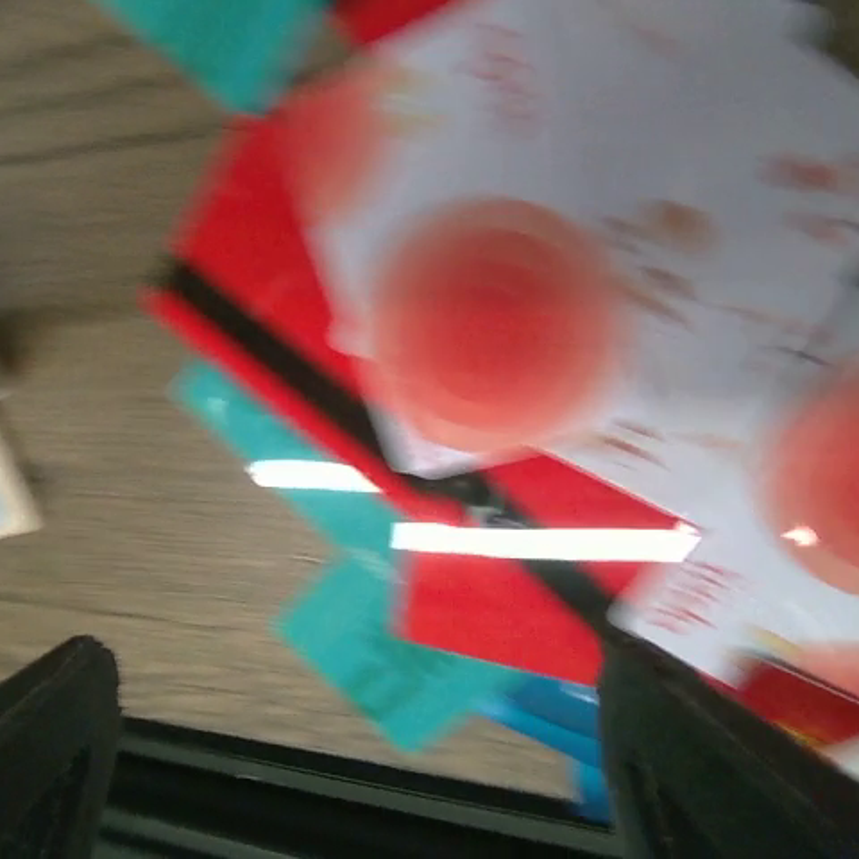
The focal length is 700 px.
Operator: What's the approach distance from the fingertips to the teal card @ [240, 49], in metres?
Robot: 0.099 m along the approach axis.
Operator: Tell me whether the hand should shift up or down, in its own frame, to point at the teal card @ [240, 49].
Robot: You'd move up.
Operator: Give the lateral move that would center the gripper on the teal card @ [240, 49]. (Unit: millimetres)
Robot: Around 26 mm to the left.
